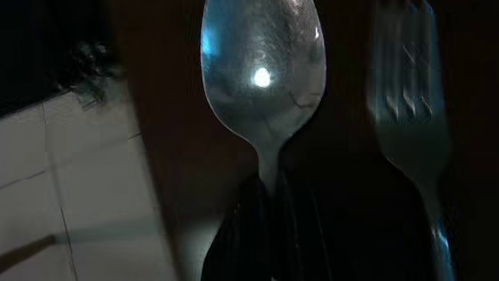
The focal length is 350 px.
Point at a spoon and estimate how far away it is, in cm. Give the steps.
Location: (262, 44)
Edges: (200, 64), (325, 57)
Size in the image = √((325 - 200)² + (64 - 57)²) = 125 px
Real size ≈ 3.9 cm
Distance = focal length × real size / size in the image = 350 × 3.9 / 125 = 10.9 cm
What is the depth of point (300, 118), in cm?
10.6
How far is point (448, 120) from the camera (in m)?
0.103
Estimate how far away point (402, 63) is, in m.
0.106
